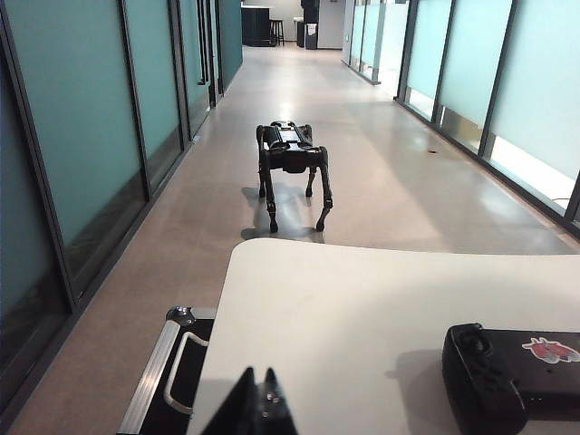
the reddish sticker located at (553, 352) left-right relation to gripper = right
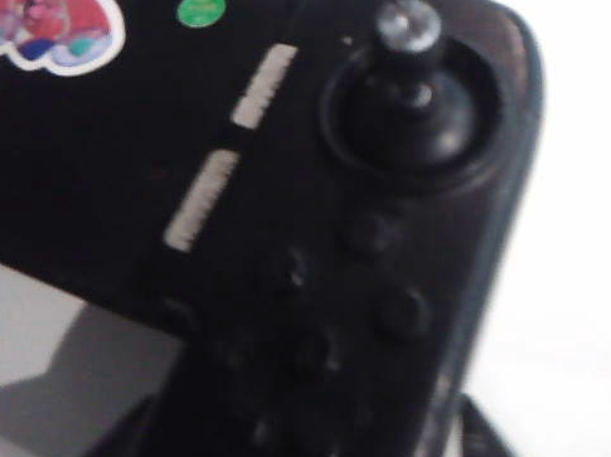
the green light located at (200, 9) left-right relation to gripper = left
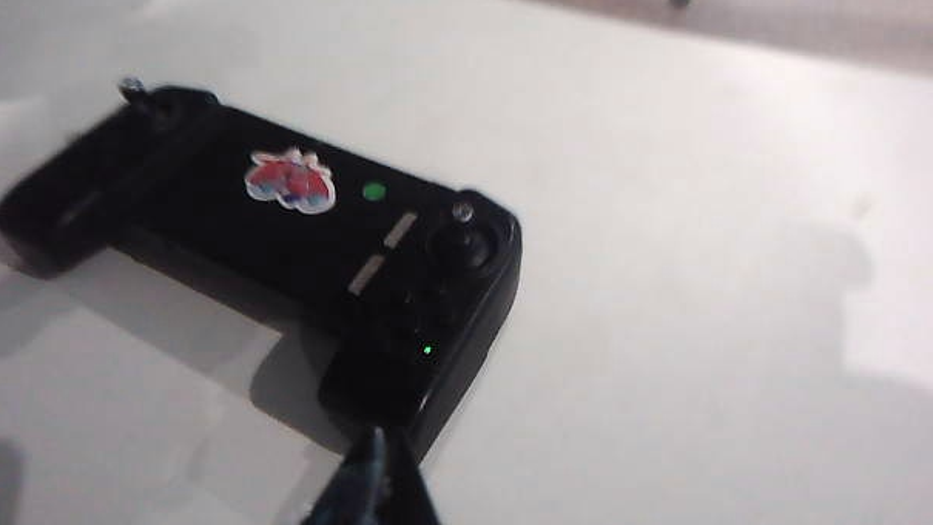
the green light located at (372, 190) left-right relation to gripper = left
